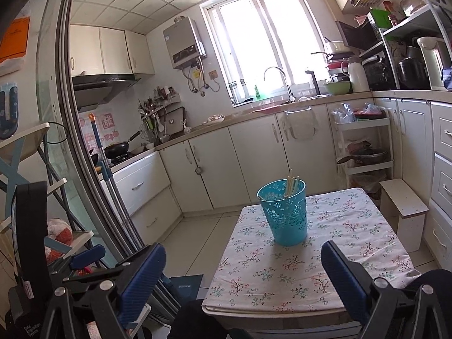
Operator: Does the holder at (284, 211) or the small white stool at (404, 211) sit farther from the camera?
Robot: The small white stool is further.
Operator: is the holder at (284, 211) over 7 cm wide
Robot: Yes.
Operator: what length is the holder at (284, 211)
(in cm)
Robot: I'd put the holder at (284, 211) at 19.2 cm.
